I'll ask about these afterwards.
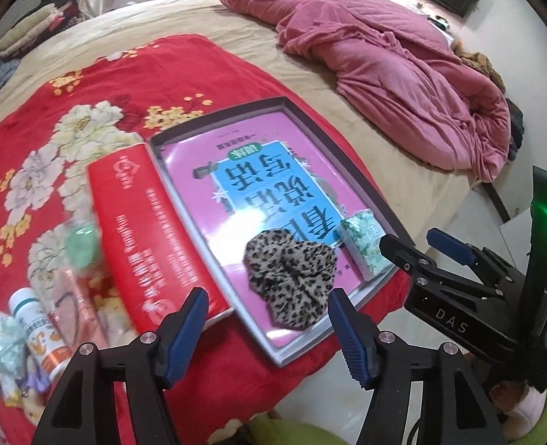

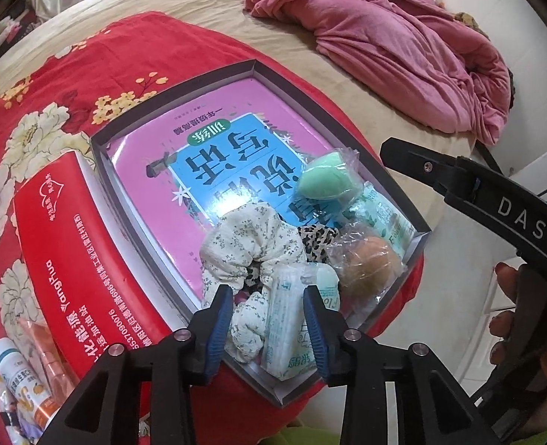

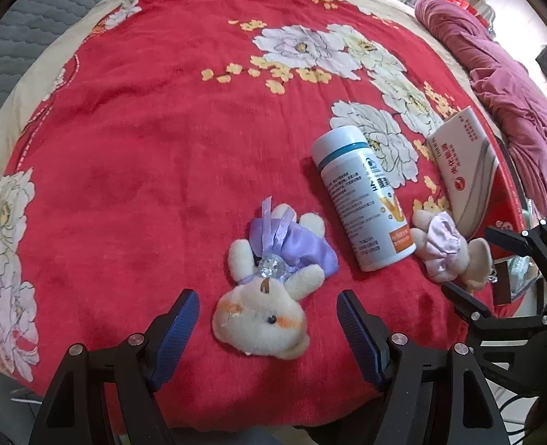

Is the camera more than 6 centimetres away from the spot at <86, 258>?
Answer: Yes.
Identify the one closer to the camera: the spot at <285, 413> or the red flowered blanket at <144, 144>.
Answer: The spot at <285, 413>.
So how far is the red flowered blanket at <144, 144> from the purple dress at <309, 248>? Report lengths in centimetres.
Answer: 15.4 centimetres.
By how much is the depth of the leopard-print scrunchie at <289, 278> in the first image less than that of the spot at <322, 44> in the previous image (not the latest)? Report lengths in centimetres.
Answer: 11.2 centimetres.
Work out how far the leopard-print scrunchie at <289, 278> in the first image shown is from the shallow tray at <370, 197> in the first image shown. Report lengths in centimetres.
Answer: 16.7 centimetres.
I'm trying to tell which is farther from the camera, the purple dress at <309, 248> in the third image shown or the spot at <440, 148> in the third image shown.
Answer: The spot at <440, 148> in the third image shown.
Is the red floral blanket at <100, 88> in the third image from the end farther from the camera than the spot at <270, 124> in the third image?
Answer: Yes.
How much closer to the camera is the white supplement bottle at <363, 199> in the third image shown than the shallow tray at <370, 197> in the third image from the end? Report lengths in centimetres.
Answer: 14.2 centimetres.
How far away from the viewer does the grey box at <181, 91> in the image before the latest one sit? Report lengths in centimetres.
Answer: 21.8 centimetres.
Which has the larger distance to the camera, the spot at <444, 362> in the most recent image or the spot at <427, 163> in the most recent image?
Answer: The spot at <427, 163> in the most recent image.
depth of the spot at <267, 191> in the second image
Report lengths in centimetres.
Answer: 21.2 centimetres.
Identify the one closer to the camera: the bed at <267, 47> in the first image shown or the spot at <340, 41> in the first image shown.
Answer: The spot at <340, 41> in the first image shown.
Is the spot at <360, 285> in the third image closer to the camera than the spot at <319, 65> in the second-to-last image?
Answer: Yes.
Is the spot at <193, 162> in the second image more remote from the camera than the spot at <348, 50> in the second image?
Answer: No.
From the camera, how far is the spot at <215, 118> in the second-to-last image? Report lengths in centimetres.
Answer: 23.1 centimetres.
